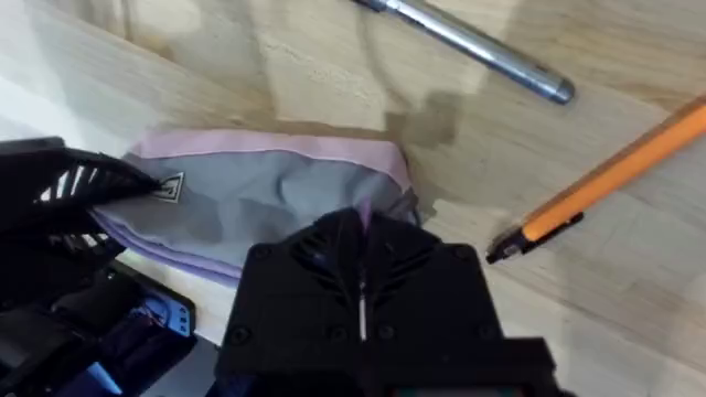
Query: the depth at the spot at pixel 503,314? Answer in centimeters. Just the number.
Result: 29.3
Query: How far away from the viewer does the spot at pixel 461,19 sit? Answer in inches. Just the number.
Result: 7.6
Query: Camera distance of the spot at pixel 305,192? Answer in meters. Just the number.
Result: 0.226
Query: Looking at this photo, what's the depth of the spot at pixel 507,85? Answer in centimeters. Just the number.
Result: 20.3
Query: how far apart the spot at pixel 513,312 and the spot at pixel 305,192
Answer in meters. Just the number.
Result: 0.177
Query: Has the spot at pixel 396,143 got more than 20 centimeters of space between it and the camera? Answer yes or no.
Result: yes
